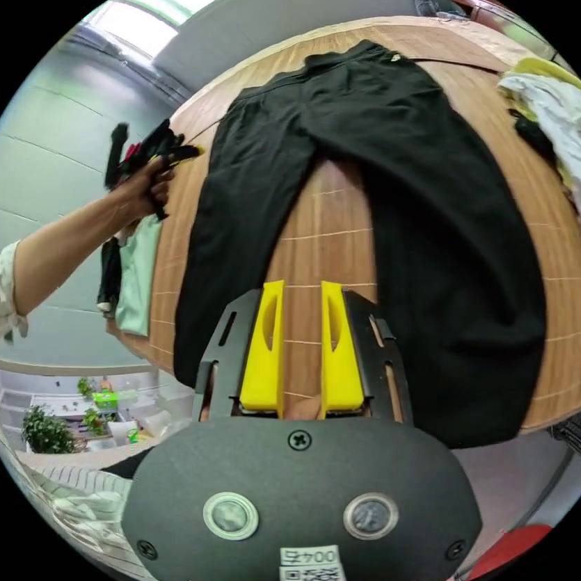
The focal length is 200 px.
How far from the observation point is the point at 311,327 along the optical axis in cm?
31.4

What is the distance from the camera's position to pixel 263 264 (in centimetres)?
36.3

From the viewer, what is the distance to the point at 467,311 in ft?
0.672

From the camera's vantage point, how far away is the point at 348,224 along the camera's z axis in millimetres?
312

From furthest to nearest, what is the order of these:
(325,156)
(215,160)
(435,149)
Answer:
1. (215,160)
2. (325,156)
3. (435,149)

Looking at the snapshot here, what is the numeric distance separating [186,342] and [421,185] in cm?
56.2

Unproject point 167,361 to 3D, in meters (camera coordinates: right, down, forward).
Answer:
(-0.318, 0.177, 0.426)

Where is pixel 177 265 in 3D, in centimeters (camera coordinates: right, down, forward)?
(-29.9, -6.6, 46.6)

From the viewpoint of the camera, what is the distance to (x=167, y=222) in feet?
1.832

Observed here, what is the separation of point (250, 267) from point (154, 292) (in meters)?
0.364

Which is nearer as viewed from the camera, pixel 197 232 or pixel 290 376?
pixel 290 376

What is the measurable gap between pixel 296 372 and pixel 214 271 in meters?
0.270

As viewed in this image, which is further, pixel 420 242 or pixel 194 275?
pixel 194 275

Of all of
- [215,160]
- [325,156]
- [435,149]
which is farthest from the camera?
[215,160]

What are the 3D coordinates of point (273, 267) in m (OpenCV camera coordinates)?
(-0.031, -0.043, 0.362)

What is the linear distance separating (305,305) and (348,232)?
144mm

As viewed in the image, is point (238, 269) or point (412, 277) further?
point (238, 269)

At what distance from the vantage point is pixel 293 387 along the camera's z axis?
31.2cm

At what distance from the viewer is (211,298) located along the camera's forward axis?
1.324ft

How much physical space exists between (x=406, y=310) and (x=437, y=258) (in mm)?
94

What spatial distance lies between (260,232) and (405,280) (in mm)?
279

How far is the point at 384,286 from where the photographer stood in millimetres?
267

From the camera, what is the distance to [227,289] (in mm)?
389
